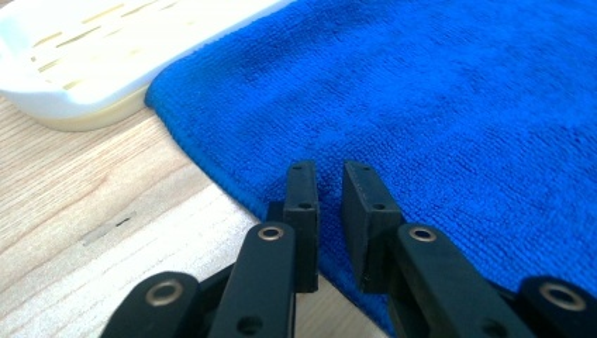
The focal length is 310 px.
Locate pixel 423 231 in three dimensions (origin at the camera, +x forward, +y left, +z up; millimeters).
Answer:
(71, -29, -14)

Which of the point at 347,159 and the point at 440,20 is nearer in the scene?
the point at 347,159

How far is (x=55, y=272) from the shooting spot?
10.4 cm

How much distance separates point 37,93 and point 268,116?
8.5cm

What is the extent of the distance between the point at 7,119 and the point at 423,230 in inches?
6.89

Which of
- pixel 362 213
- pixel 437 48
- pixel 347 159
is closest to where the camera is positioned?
pixel 362 213

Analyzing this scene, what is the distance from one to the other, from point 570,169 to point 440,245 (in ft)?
0.238

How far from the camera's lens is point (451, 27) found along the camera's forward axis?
0.159 m

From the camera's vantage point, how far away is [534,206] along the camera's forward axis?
0.315ft

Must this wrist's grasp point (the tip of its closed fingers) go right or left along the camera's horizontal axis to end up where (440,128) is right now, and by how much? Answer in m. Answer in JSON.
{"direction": "right", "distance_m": 0.043}

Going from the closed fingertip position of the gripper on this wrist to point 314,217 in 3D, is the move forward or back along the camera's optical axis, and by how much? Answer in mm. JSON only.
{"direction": "back", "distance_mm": 38}

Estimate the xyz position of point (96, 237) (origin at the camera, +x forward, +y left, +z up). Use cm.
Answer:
(11.0, 7.3, -2.5)

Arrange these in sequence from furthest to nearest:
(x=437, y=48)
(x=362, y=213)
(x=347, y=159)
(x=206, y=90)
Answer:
(x=437, y=48) → (x=206, y=90) → (x=347, y=159) → (x=362, y=213)

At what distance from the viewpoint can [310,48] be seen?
14.1 centimetres

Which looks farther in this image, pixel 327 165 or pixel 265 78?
pixel 265 78

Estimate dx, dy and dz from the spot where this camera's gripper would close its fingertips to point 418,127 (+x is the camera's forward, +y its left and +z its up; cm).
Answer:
(0.1, -3.5, 2.3)

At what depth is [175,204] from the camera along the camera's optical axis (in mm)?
115

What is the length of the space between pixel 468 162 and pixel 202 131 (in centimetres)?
9.3

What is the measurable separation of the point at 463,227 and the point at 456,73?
7.7 cm

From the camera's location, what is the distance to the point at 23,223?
113 mm

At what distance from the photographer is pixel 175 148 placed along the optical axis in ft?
0.392

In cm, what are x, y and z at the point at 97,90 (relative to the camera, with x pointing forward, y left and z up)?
(12.0, 8.0, 3.1)

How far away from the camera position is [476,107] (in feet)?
0.400

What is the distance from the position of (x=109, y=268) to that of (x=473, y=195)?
125 mm

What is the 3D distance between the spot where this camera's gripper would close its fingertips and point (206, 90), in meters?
0.060

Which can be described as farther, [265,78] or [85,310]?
[265,78]

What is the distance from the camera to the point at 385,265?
0.076m
